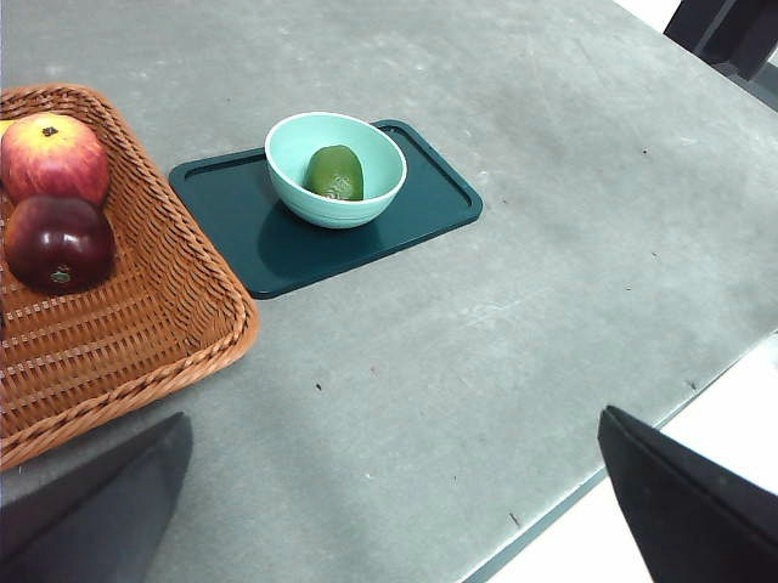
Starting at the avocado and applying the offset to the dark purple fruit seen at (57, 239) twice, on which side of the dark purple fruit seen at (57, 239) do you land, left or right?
Left
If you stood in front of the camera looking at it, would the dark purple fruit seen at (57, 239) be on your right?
Yes
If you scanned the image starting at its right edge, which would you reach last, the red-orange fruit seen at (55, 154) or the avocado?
The red-orange fruit
